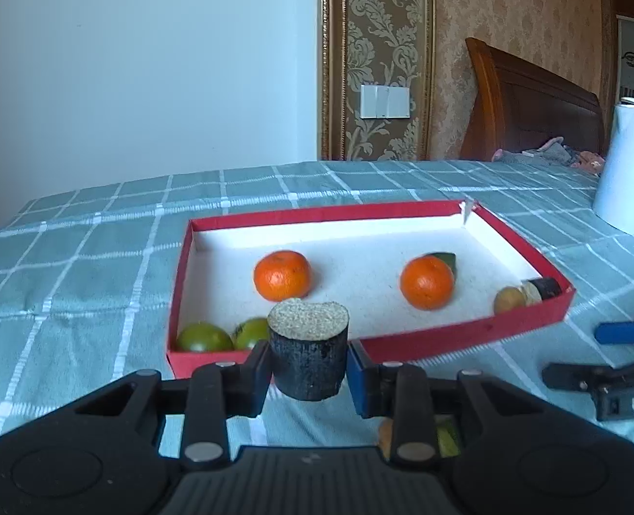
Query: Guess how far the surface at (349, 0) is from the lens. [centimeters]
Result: 72.7
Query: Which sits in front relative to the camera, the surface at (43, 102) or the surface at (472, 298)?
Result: surface at (472, 298)
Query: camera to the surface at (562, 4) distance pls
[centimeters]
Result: 130.7
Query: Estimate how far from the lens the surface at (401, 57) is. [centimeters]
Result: 88.0
